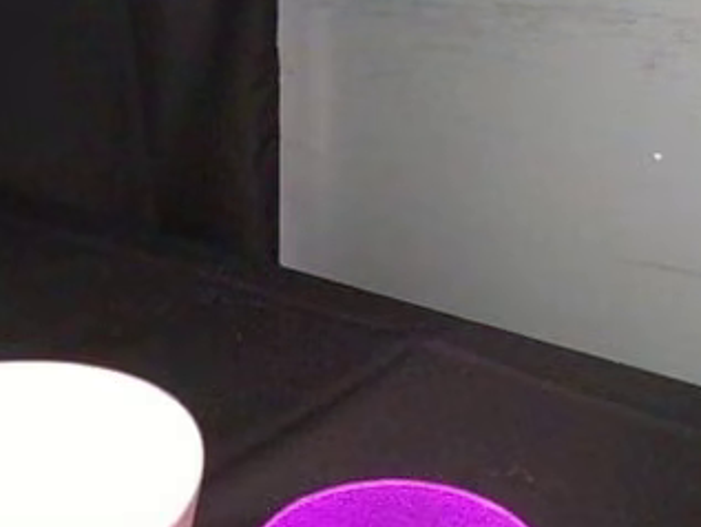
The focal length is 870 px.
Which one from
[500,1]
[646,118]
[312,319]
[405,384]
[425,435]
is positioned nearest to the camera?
[425,435]

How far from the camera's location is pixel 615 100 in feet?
2.36

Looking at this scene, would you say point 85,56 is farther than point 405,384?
Yes

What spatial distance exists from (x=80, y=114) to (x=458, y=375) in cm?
58.0

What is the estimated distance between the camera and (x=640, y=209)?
0.73m

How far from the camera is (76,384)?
26.8 centimetres

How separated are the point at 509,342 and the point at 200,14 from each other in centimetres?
53.7

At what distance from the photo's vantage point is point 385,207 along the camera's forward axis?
0.89 meters

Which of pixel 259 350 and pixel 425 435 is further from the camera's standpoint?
pixel 259 350

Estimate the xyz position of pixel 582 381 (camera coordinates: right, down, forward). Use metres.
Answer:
(0.114, 0.058, 0.425)

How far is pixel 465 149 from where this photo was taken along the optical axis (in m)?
0.82

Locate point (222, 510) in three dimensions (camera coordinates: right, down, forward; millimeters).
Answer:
(-50, 95, 327)

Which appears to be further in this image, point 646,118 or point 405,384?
point 646,118

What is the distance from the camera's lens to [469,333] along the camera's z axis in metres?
0.48

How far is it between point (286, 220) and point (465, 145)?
0.828 feet

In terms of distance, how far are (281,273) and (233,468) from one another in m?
0.23

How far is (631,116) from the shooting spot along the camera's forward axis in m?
0.71

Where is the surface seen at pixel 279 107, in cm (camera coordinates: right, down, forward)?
(-6.9, -15.0, 87.2)

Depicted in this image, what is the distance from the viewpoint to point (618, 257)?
0.75m

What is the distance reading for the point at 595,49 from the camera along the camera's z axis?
28.35 inches

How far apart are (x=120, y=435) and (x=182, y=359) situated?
191mm

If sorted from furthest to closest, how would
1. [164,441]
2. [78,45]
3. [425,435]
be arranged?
[78,45], [425,435], [164,441]

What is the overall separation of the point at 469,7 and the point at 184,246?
13.43 inches
